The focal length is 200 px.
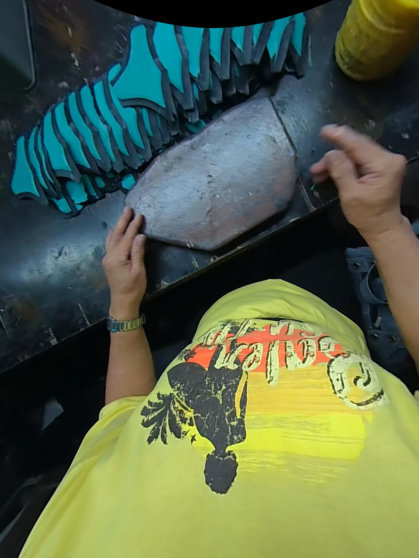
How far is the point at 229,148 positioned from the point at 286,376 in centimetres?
31.7

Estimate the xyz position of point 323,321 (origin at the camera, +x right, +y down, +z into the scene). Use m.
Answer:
(0.179, 0.067, 0.314)

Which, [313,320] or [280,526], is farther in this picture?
[313,320]

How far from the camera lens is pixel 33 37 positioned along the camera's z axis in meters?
0.342

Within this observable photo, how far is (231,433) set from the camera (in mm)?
162

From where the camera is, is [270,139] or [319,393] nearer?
[319,393]

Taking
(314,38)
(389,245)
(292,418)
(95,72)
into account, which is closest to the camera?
(292,418)

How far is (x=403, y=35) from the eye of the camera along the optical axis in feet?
0.728

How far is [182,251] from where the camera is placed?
0.344 m

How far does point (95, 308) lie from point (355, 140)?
0.465 meters

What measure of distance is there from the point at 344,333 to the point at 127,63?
52.8 centimetres

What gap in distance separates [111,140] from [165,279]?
0.236 m

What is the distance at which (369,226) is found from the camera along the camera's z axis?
252 mm

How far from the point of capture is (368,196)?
9.07 inches

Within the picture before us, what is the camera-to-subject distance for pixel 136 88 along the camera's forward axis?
295 mm

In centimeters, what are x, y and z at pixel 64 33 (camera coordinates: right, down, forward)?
(-25.0, -42.2, 34.1)

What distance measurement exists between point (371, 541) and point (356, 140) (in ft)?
1.068

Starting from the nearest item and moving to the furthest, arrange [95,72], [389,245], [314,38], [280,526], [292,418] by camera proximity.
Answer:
[280,526]
[292,418]
[389,245]
[314,38]
[95,72]

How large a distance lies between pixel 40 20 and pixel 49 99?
130 millimetres

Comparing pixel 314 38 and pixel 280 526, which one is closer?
pixel 280 526

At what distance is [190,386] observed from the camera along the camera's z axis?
0.674 feet

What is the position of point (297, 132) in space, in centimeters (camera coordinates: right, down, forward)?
(13.4, -22.5, 30.5)

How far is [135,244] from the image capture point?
0.312m
